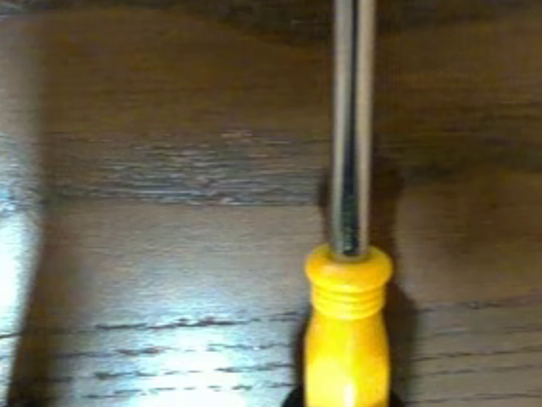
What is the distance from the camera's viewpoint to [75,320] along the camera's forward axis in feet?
0.296

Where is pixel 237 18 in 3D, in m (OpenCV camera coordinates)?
(-0.004, -0.022, 0.074)

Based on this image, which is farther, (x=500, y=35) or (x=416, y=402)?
(x=416, y=402)

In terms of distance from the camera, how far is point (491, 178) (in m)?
0.081

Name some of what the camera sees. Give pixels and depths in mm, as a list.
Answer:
- screwdriver (346, 337): 76 mm

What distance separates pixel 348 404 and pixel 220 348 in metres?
0.022

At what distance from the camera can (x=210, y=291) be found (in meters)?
0.088

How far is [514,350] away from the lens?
9.1 cm

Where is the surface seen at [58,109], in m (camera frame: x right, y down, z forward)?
(-0.026, -0.012, 0.079)

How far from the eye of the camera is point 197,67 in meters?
0.076

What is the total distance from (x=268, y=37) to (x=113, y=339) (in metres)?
0.048

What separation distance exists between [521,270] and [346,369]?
3.0cm

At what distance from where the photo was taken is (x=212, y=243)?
3.35 inches

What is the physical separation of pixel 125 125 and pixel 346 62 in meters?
0.029

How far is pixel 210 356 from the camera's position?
3.62 inches

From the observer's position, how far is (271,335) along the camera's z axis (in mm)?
91
